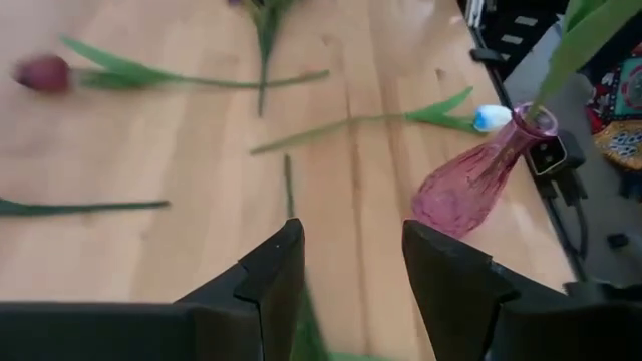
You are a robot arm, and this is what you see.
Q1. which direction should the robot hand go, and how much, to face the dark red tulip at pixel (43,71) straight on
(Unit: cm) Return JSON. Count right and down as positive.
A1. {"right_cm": -29.0, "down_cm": -5.1}

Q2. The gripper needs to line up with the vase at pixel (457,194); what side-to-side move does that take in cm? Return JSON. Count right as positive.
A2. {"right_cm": 11.0}

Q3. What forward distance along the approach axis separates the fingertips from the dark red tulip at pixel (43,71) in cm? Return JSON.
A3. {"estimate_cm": 24.2}

